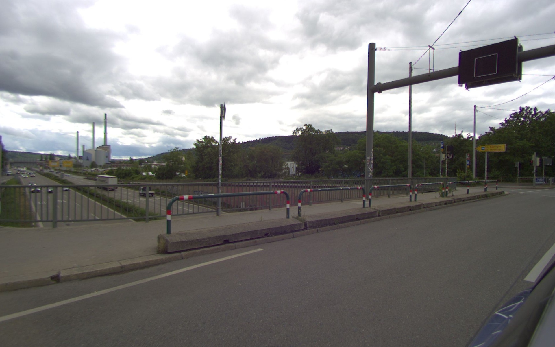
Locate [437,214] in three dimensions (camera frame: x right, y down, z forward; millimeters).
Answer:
(5742, 1494, 10047)

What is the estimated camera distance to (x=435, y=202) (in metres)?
12.1

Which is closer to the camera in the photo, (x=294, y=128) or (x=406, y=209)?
(x=406, y=209)

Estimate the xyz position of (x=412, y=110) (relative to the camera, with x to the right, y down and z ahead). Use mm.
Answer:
(13688, -5702, 28260)

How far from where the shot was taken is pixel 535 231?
7105 millimetres

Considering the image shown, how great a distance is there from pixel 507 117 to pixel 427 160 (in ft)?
69.2

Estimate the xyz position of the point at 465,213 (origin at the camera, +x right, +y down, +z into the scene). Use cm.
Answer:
(690, 150, 1034)

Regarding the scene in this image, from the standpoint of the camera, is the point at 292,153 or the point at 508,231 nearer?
the point at 508,231

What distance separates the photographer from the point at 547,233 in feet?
22.9

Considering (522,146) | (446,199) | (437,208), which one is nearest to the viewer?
(437,208)

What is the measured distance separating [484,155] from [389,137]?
785 inches

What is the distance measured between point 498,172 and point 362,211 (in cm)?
4726

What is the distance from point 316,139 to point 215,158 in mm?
26803

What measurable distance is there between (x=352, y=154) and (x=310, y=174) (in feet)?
31.3

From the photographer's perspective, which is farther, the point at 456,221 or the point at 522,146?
the point at 522,146

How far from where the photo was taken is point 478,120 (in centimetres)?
4343

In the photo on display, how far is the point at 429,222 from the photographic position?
848 cm

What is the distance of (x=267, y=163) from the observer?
69367 mm

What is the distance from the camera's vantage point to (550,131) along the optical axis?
51.4 metres

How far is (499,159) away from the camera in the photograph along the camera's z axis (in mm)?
44588

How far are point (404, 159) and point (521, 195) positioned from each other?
28.8 m

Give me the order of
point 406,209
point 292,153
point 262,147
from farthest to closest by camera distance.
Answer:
1. point 262,147
2. point 292,153
3. point 406,209

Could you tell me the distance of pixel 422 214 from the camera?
10.2 meters
